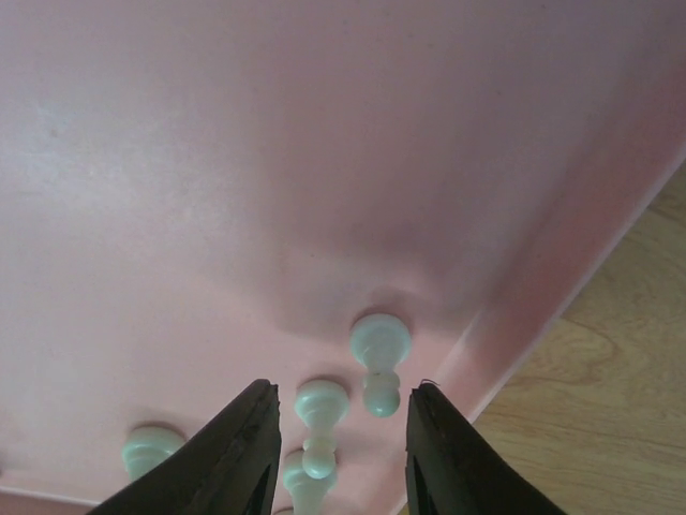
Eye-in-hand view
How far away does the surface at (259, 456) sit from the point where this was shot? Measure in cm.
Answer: 7.7
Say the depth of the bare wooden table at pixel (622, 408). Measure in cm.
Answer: 13.2
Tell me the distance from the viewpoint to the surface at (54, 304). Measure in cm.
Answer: 10.6
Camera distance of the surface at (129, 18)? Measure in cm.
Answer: 7.2
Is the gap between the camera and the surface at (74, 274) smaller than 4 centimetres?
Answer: no
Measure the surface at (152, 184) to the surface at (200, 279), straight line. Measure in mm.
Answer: 25
